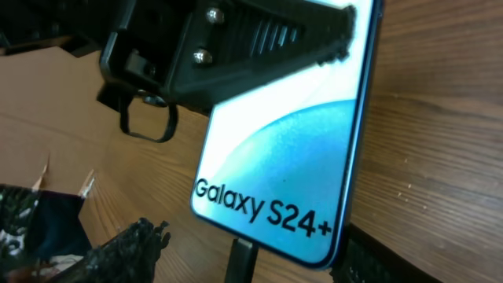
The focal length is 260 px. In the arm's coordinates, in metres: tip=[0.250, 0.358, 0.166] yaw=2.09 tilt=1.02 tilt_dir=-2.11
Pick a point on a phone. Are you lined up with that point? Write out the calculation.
Phone: pixel (275, 184)
Where the gripper would land if it went straight down: (255, 234)
Offset right in the picture ≈ 0.010 m
Offset up in the picture ≈ 0.018 m
Picture right, in the arm's axes = (cos(yaw), sin(yaw)) = (cos(2.09), sin(2.09)) = (-0.496, 0.868)
Picture up, in the arm's axes = (-sin(yaw), cos(yaw)) = (-0.868, -0.496)
Move = offset right × picture right + offset up × picture up = 0.010 × (-0.496, 0.868) + 0.018 × (-0.868, -0.496) = (-0.021, 0.000) m
Target = tip + move = (0.250, 0.358) + (-0.021, 0.000) = (0.229, 0.358) m
Distance to move = √((-0.021)² + 0.000²) = 0.021 m
Lined up (within 0.02 m)? 0.021 ≥ 0.02, so no
